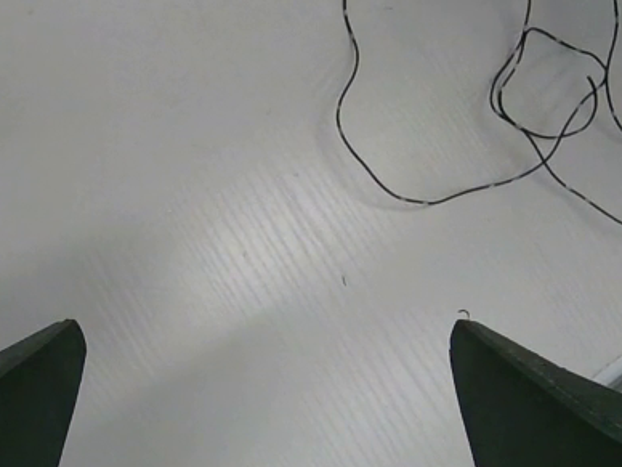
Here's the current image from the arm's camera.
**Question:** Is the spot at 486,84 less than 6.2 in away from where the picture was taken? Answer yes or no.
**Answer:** No.

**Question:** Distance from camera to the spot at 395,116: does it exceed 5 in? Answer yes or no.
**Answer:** Yes.

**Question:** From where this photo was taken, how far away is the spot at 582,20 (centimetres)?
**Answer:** Its depth is about 36.9 cm.

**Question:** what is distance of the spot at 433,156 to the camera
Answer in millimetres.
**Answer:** Somewhere near 338 mm.

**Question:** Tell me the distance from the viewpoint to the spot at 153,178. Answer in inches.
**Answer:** Depth: 11.9 in.

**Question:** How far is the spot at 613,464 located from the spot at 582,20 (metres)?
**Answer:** Around 0.343 m.

